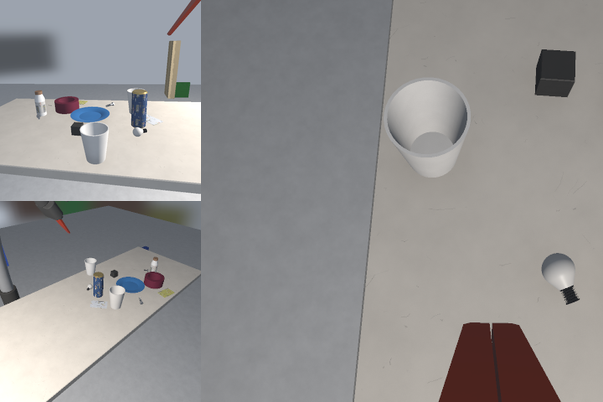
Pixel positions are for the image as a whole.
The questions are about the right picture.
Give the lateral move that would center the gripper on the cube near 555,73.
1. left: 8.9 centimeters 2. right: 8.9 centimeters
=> 2
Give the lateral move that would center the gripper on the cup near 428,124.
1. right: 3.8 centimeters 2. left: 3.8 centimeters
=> 2
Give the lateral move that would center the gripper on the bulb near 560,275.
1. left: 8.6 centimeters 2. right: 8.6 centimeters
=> 2
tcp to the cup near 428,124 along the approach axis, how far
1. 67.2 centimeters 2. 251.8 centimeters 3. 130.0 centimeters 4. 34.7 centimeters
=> 4
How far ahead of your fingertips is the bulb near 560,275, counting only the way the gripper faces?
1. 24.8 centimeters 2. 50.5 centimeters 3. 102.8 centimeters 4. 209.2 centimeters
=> 1
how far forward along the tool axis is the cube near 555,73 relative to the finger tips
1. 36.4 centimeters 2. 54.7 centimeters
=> 1
